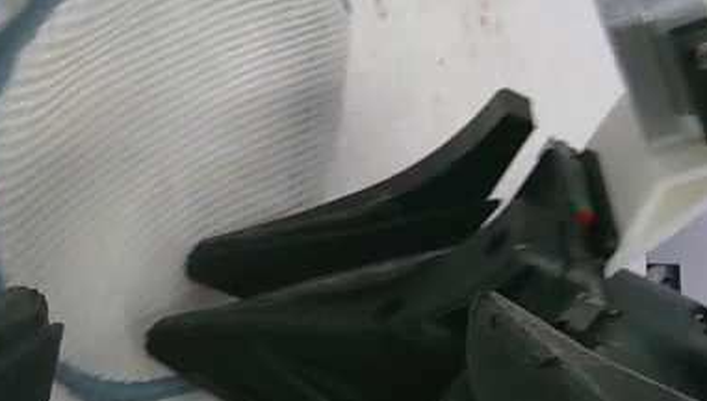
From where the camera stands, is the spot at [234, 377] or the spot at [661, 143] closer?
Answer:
spot at [661, 143]
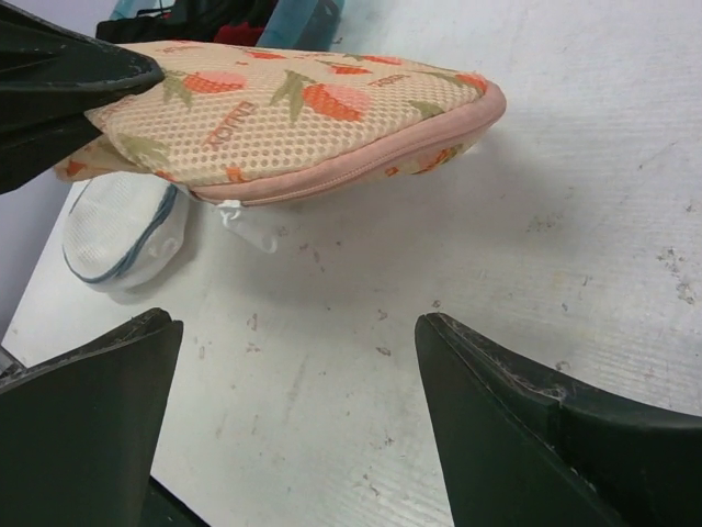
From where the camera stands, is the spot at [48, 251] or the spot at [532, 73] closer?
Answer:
spot at [532, 73]
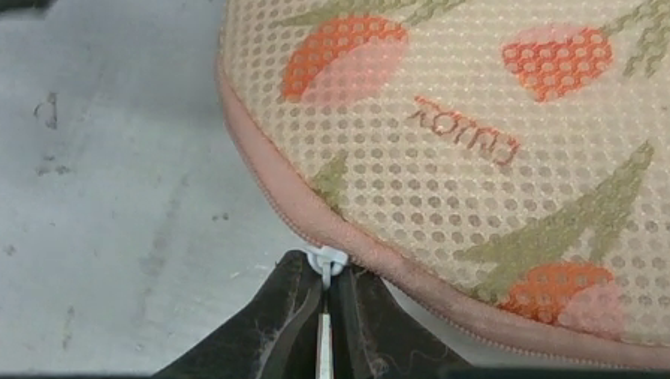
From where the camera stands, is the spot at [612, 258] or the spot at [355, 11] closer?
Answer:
spot at [612, 258]
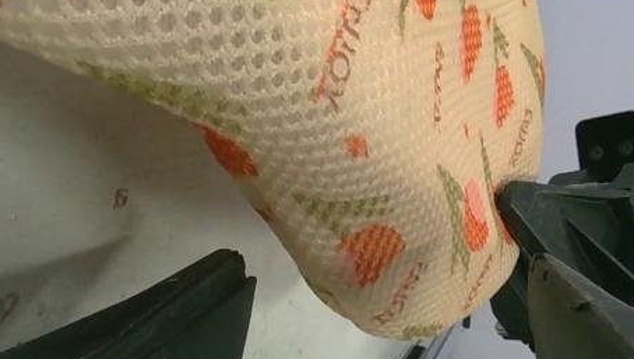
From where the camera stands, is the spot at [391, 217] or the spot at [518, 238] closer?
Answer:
spot at [391, 217]
